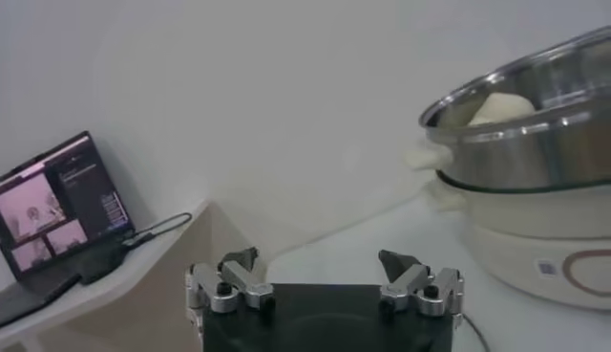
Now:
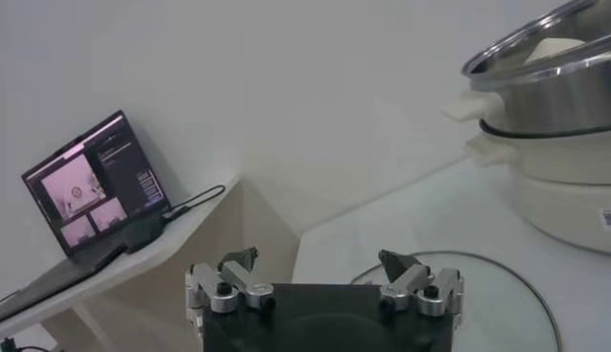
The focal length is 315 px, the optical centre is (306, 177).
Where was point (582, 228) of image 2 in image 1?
[523, 274]
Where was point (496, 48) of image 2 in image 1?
[451, 98]
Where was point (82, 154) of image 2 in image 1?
[42, 173]
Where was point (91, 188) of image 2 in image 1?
[49, 210]
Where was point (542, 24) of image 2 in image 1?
[489, 80]
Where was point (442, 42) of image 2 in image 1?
[408, 83]
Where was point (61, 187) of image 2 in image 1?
[16, 207]
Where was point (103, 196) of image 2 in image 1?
[62, 218]
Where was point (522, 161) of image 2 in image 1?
[472, 209]
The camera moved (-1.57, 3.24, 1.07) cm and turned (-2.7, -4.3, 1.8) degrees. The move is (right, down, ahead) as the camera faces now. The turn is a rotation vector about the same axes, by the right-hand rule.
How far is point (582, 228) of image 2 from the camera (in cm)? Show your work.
In image 1: (523, 274)
Lens distortion: small
With the camera's turn undone = (523, 274) rotated by (2.7, 4.3, -1.8) degrees = (559, 256)
Disparity in y = 256 − 228 = 28 px
Pixels from centre = 256 − 177 = 79 px
Depth = (focal length × move down − pixels from centre × move ahead) / disparity = (315 × 3.24 − 79 × 1.07) / 28 = (1020.6 − 84.53) / 28 = 936.07 / 28 = 33.4 cm
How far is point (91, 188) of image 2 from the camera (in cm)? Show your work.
In image 1: (49, 210)
Lens distortion: small
With the camera's turn undone = (49, 210) rotated by (2.7, 4.3, -1.8) degrees = (88, 201)
Disparity in y = 201 − 188 = 13 px
Pixels from centre = 201 − 177 = 24 px
Depth = (focal length × move down − pixels from centre × move ahead) / disparity = (315 × 3.24 − 24 × 1.07) / 13 = (1020.6 − 25.68) / 13 = 994.92 / 13 = 76.5 cm
